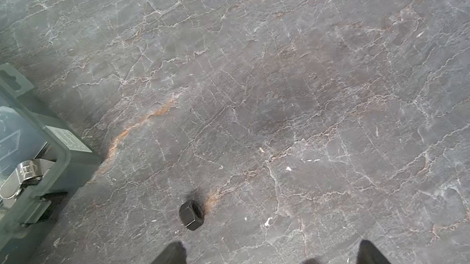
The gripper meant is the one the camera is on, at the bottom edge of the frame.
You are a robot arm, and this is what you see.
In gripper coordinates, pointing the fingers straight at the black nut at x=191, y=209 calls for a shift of 0.065 m left and 0.068 m down.
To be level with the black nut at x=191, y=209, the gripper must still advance 0.091 m.
